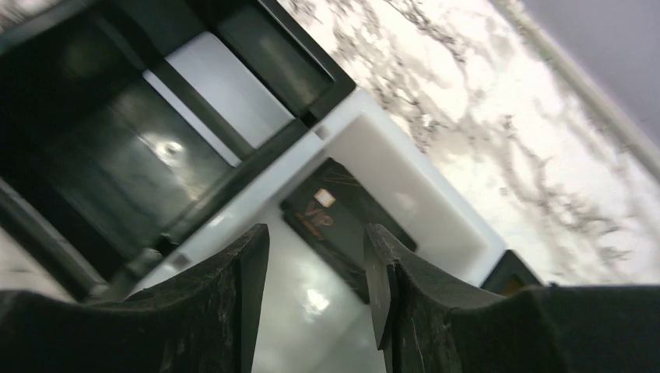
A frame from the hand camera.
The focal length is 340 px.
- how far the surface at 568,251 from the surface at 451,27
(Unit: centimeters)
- 22.5 cm
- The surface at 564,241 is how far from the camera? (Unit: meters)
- 0.294 m
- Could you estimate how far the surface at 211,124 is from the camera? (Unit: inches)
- 9.1 in
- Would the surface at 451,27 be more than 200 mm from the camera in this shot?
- yep
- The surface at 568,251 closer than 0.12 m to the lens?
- nope
